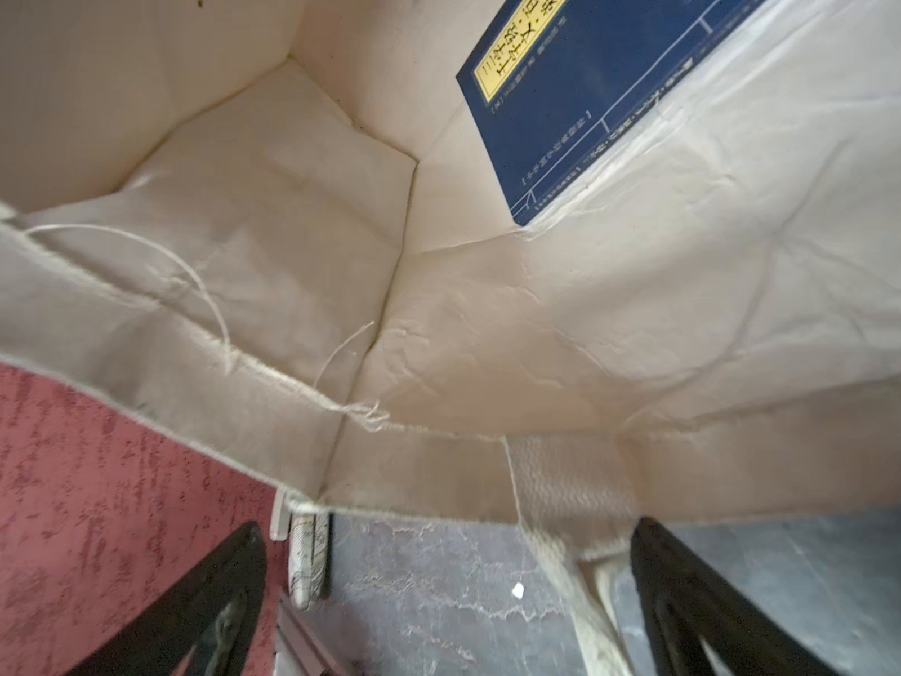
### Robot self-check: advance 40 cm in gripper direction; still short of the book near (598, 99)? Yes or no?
No.

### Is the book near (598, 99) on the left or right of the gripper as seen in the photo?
right

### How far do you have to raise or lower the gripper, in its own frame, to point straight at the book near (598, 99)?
Up: 10.0 cm.

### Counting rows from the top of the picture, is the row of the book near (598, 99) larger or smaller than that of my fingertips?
Smaller.

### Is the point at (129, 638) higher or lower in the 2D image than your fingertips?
Lower.

